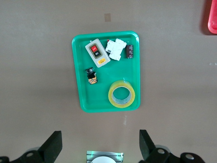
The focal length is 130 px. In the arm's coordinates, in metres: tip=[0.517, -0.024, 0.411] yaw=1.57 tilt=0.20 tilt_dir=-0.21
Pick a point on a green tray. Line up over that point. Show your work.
Green tray: at (102, 98)
Spot straight below the gripper: (111, 69)
Error right in the image ≈ -0.042 m
Error up in the image ≈ -0.130 m
Image right, in the arm's axes = (cos(yaw), sin(yaw)) = (cos(1.57), sin(1.57)) = (0.001, 1.000)
Image up, in the arm's axes = (-sin(yaw), cos(yaw)) = (-1.000, 0.001)
Move = error right * image right + error up * image up = -0.042 * (0.001, 1.000) + (-0.130) * (-1.000, 0.001) = (0.130, -0.042) m
Target = tip + move = (0.517, -0.024) + (0.130, -0.042) = (0.647, -0.066) m
Length of the move = sqrt(0.130^2 + (-0.042)^2) = 0.137 m
Lined up before the move (within 0.02 m)? 0.137 >= 0.02, so no
